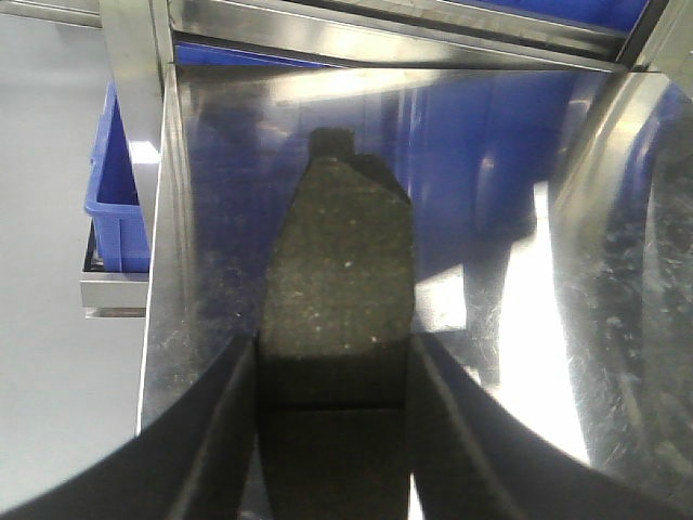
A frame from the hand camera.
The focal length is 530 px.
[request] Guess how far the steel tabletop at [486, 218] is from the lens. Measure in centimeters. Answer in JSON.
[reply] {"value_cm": 45.4}
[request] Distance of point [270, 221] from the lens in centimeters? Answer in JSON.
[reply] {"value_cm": 41.7}
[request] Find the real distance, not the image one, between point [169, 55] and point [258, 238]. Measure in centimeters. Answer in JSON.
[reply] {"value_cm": 27.8}
